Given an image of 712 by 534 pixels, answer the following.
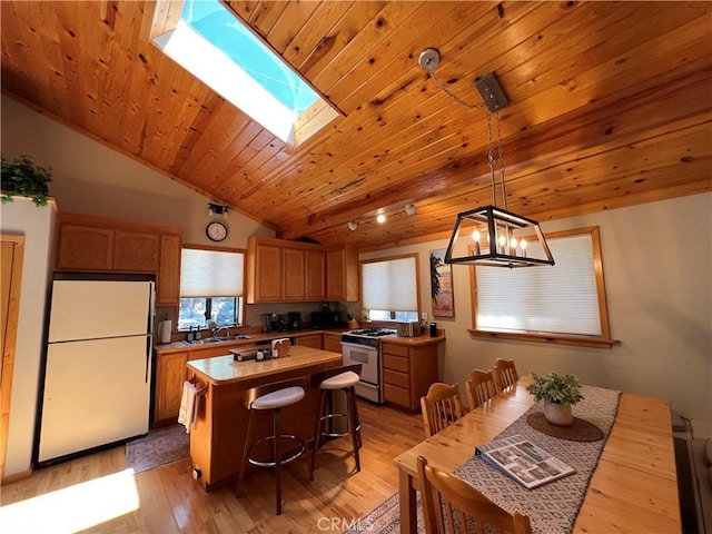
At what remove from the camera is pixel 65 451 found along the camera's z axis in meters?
2.64

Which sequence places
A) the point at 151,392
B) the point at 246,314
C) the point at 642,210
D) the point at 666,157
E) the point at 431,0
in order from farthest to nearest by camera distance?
1. the point at 246,314
2. the point at 151,392
3. the point at 642,210
4. the point at 666,157
5. the point at 431,0

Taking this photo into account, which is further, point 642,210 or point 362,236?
point 362,236

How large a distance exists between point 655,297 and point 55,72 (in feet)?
19.0

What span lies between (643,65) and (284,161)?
2822 mm

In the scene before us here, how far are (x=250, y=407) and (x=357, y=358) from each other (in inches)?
86.8

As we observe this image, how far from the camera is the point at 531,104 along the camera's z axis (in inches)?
77.4

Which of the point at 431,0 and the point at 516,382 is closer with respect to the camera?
the point at 431,0

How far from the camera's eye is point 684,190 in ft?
7.77

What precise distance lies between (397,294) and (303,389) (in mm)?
2516

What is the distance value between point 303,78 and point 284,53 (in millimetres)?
191

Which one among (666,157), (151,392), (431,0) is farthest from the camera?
(151,392)

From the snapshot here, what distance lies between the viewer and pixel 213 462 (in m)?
2.17

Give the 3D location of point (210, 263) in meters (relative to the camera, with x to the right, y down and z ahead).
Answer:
(-2.15, -0.06, 4.30)

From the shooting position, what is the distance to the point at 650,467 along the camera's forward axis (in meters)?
1.24

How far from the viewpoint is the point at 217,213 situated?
4375 millimetres

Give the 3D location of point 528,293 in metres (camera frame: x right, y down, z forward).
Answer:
(1.94, 0.29, 3.26)

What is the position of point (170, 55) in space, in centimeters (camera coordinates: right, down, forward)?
(-144, -165, 226)

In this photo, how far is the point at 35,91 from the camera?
10.0 ft

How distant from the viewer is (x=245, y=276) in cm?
459

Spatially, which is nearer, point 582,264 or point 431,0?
point 431,0

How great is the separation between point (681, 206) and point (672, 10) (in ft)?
5.65

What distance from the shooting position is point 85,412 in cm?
275
